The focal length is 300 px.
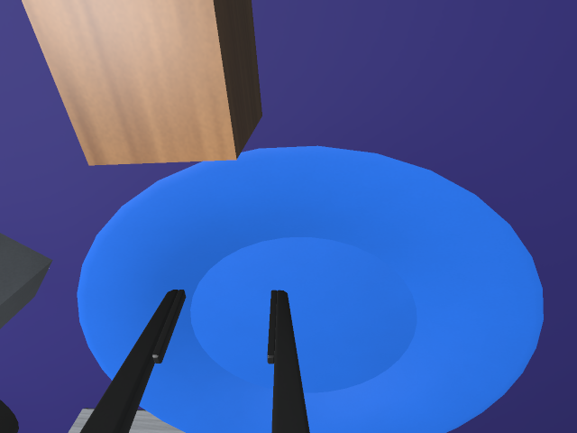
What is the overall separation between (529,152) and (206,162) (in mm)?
101

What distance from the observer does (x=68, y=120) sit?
0.097m

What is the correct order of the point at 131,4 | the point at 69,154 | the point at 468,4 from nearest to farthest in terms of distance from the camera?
the point at 131,4 < the point at 468,4 < the point at 69,154

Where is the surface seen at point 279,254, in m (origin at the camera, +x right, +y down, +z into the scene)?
(-0.004, 0.015, 0.116)

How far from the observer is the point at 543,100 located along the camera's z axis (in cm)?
8.8

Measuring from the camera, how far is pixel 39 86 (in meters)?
0.093

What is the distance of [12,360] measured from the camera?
0.546ft

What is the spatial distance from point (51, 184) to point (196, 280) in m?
0.063

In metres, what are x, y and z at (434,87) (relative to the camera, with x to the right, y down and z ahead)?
(0.043, -0.038, 0.088)

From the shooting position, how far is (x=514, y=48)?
0.268 ft

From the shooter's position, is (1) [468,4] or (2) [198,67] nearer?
(2) [198,67]

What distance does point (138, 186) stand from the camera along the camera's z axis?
0.108 m

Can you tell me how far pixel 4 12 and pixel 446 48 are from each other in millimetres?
123

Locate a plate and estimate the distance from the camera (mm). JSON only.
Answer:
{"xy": [355, 275], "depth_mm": 119}

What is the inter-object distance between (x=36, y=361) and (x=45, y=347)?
0.016 m

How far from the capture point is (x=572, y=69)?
83mm

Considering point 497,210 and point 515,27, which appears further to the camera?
point 497,210

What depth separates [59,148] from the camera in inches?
4.03
